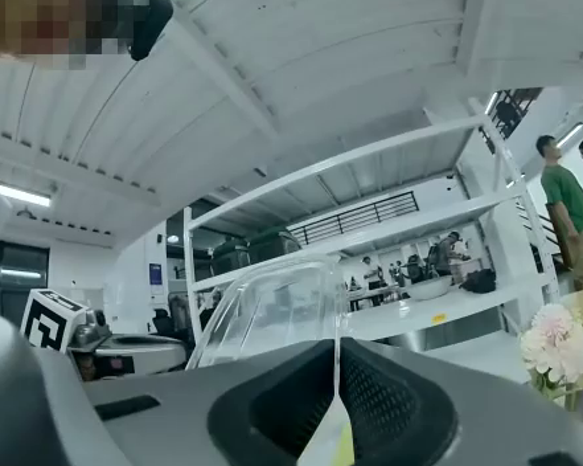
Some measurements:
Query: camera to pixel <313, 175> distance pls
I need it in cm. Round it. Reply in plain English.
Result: The range from the camera to pixel <313, 175> is 105 cm.
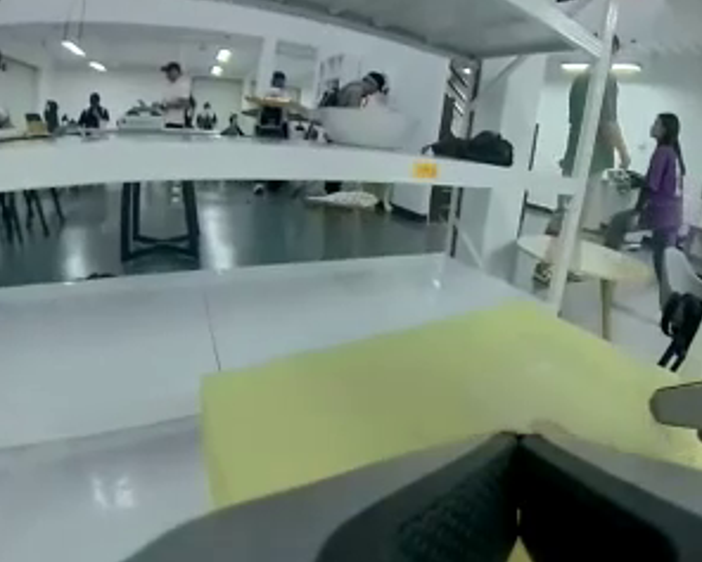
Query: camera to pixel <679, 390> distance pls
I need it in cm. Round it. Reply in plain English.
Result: The range from the camera to pixel <679, 390> is 16 cm.
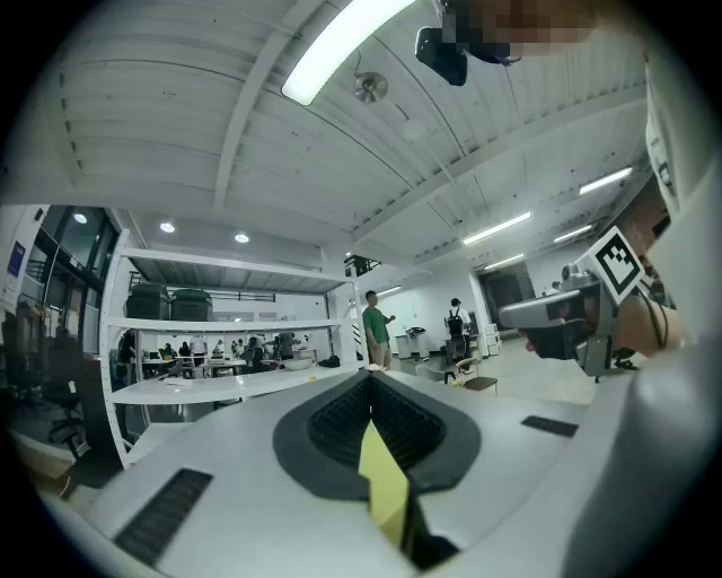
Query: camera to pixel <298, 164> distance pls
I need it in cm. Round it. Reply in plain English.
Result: The range from the camera to pixel <298, 164> is 142 cm.
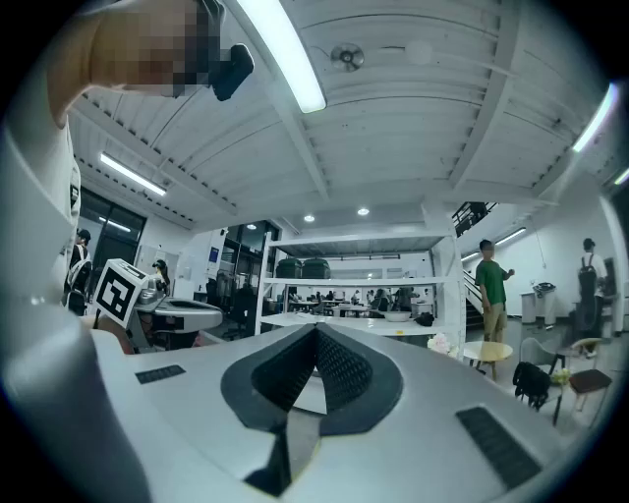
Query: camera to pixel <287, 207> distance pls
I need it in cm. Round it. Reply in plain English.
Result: The range from the camera to pixel <287, 207> is 250 cm.
